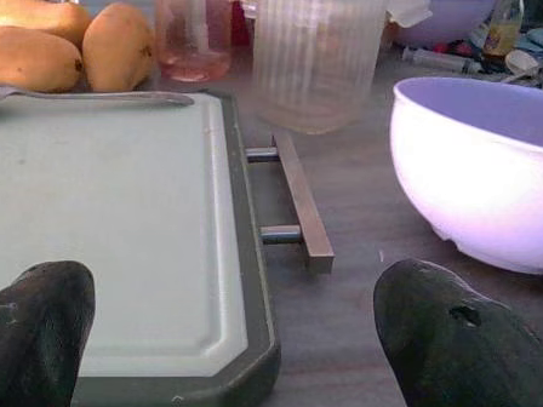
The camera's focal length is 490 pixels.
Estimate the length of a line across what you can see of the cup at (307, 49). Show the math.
Real span ≈ 8.7 cm
Endpoints: (255, 46), (377, 54)
Span in the image = √((377 - 255)² + (54 - 46)²) = 122 px
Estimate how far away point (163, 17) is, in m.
0.43
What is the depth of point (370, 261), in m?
0.23
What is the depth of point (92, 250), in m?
0.21
